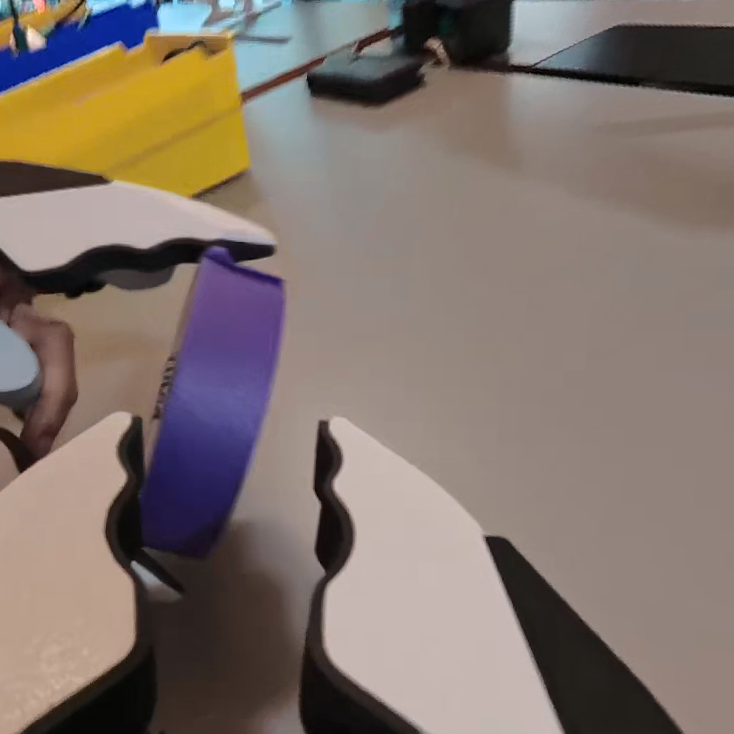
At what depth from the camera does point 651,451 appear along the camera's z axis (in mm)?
243

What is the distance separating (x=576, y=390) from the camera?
0.274 m

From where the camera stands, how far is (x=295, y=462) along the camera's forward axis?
0.851ft

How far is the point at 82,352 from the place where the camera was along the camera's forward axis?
1.184 ft

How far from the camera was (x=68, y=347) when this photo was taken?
0.228 meters

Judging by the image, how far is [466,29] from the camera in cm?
64.8

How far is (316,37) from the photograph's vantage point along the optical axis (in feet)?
2.960

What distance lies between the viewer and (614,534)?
0.216 metres

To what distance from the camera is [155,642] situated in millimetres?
192
